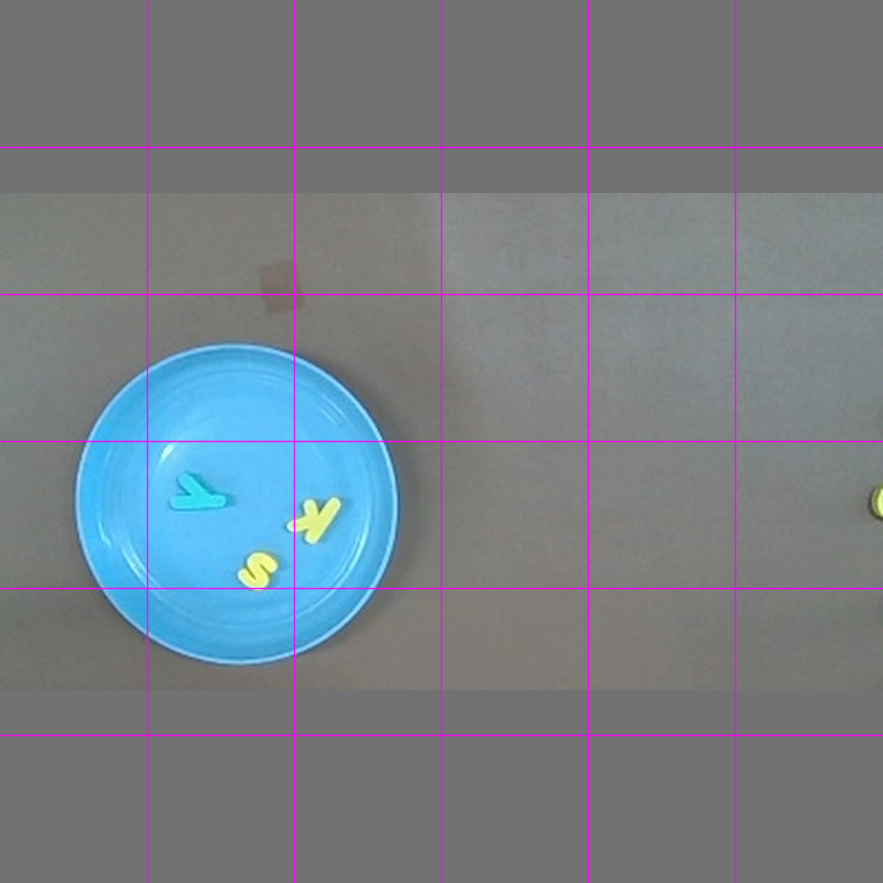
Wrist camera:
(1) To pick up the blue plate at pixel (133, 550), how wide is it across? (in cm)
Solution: about 19.9 cm
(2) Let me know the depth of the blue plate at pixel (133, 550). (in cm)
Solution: about 54.4 cm
